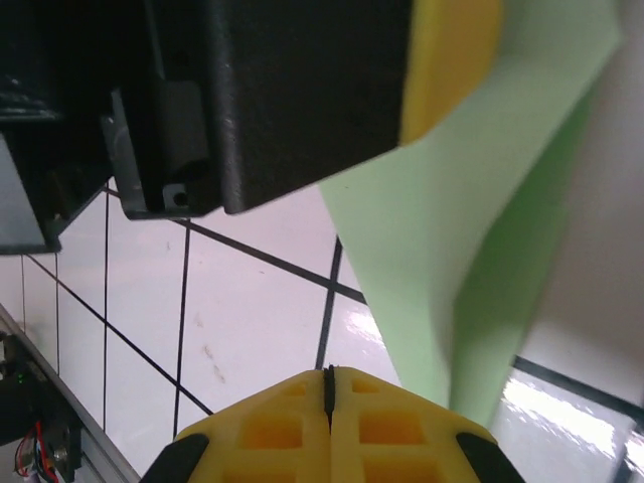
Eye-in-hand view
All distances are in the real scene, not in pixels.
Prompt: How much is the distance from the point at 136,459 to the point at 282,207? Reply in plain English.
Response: ~24.0cm

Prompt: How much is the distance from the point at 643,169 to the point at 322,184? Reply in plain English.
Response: ~9.7cm

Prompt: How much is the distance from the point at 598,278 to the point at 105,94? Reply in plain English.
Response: ~11.8cm

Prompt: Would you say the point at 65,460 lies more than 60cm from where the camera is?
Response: No

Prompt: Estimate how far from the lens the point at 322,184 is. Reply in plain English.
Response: Estimated at 15.3cm.

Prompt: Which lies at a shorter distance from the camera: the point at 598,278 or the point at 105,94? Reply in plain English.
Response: The point at 105,94 is in front.

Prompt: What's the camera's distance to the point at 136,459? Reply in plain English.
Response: It's roughly 28.7cm from the lens.

